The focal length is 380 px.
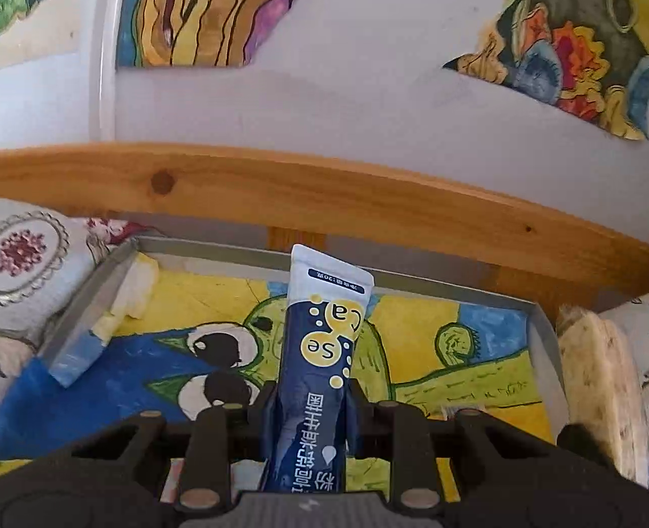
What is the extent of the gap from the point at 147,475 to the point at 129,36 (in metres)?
0.355

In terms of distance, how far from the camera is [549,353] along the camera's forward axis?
255mm

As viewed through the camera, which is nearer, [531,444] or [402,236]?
[531,444]

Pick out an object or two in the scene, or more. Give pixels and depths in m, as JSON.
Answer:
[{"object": "wooden rail", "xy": [307, 195], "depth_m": 0.268}, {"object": "grey tray", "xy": [105, 286], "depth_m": 0.246}, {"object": "dark blue snack sachet", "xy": [320, 352], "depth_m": 0.141}, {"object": "pale puffed-rice bar", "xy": [603, 393], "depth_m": 0.127}]

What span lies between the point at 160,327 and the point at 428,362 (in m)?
0.199

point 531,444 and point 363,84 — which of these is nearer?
point 531,444

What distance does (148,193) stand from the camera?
0.268 metres

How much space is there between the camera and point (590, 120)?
0.281 metres

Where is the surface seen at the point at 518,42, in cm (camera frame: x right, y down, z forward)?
(17.3, -20.1, 25.9)

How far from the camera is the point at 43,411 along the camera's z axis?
161mm

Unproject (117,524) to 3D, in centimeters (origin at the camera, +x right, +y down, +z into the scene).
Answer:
(-3.4, 4.1, 4.3)

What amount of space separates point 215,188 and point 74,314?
13.7 cm

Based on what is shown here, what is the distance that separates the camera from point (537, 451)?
0.227 feet

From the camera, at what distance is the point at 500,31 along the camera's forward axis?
0.842ft

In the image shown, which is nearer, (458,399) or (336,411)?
(336,411)

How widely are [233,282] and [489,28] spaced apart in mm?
312

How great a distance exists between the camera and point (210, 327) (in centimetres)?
25.9

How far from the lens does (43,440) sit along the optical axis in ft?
0.493
